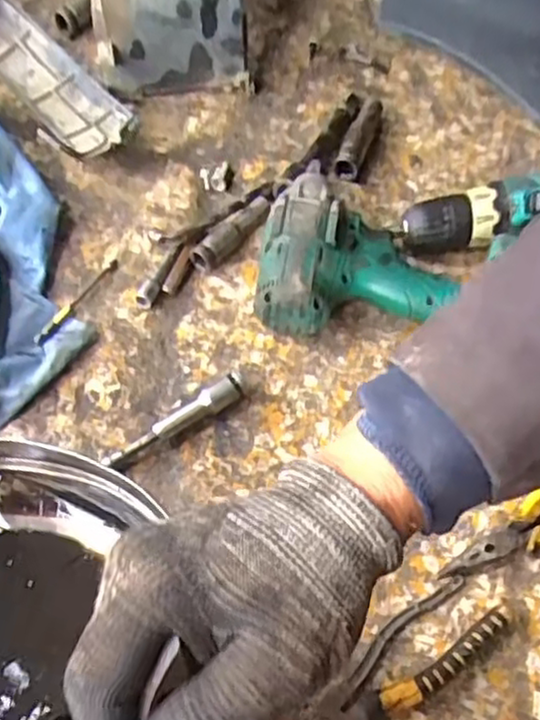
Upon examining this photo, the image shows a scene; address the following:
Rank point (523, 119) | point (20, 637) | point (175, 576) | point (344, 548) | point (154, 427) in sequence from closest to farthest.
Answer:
point (175, 576), point (344, 548), point (20, 637), point (154, 427), point (523, 119)

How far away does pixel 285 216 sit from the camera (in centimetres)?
56.7

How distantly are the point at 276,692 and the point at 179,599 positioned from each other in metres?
0.04

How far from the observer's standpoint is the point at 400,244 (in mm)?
626

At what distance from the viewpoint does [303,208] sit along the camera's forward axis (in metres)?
0.57

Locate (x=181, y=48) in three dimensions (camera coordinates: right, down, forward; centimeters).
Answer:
(-7.7, -24.7, 67.0)

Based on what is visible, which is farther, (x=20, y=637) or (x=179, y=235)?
(x=179, y=235)

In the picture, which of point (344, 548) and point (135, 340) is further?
point (135, 340)

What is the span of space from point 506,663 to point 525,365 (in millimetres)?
307

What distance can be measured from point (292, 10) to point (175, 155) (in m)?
0.21

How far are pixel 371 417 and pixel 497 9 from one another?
1.956 ft

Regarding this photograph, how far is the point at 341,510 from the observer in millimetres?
230

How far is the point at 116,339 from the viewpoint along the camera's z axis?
0.57m

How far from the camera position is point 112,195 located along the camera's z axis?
643 millimetres

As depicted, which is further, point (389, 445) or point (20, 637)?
point (20, 637)

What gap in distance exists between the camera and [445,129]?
0.72 metres

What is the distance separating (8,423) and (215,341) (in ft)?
0.56

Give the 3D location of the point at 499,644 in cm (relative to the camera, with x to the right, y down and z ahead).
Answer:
(15.9, 19.5, 47.1)

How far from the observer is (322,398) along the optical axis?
56.0cm

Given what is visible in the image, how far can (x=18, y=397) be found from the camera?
52.3cm

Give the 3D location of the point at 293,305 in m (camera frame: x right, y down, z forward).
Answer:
(0.015, -0.034, 0.540)

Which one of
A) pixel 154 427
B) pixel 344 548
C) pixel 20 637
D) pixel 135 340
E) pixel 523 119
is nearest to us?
pixel 344 548

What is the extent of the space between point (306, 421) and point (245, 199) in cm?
20.5
